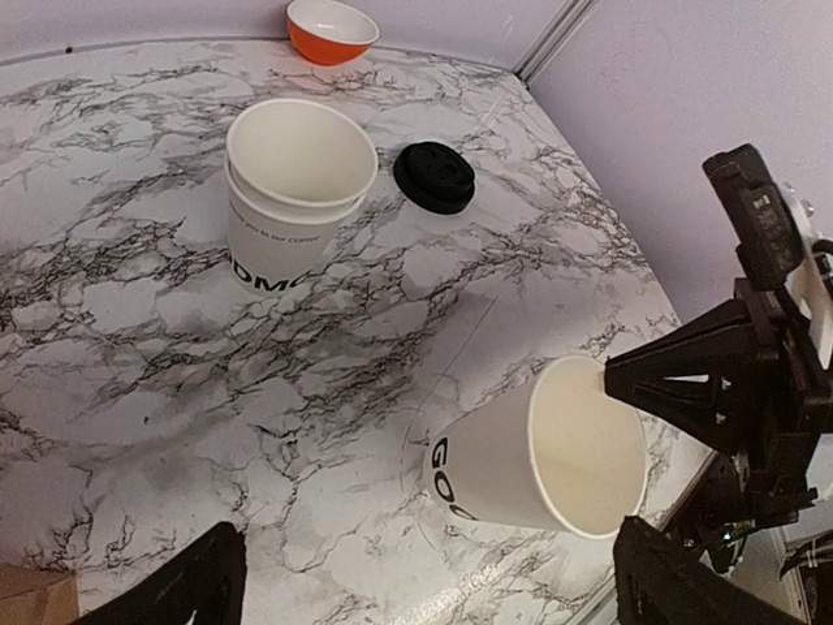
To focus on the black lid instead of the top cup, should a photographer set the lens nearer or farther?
farther

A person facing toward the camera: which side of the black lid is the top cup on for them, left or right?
right

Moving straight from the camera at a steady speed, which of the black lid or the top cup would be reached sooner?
the top cup

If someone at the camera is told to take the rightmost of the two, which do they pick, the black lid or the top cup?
the black lid

